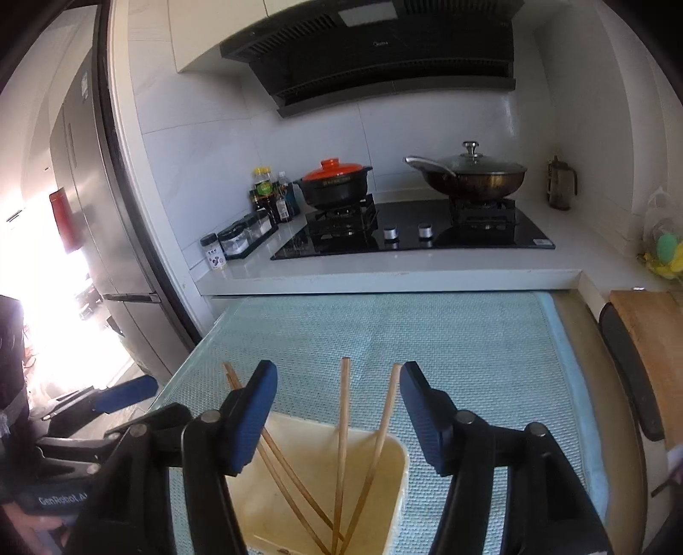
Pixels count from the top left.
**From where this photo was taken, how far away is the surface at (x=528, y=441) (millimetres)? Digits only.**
60

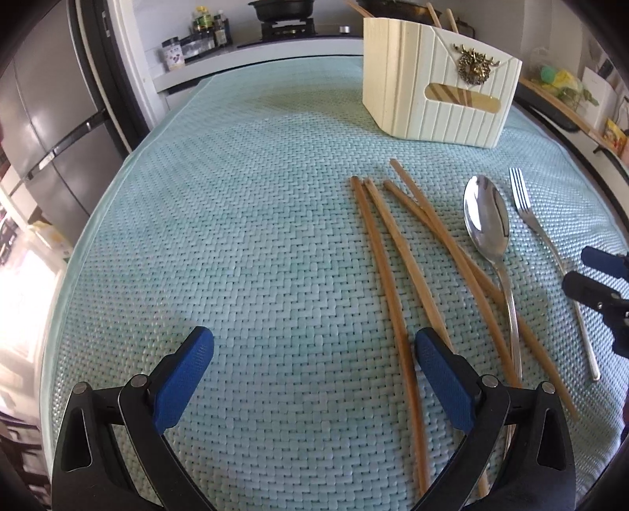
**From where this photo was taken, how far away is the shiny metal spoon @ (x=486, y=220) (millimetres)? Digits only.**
130

